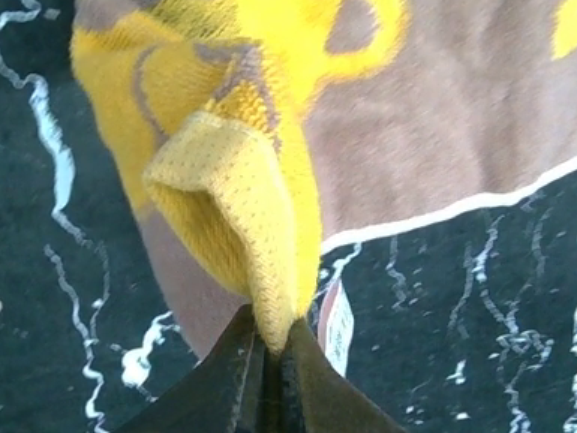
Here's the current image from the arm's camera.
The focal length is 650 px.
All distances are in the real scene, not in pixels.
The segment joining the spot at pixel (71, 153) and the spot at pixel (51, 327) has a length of 3.0 inches.
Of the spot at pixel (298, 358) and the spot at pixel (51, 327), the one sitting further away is the spot at pixel (51, 327).
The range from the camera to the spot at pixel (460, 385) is 13.0 inches.
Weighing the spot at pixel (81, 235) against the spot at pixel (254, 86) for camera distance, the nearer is the spot at pixel (254, 86).
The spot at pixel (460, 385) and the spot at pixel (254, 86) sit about 10.0 inches from each other.
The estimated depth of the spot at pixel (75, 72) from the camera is 7.6 inches.
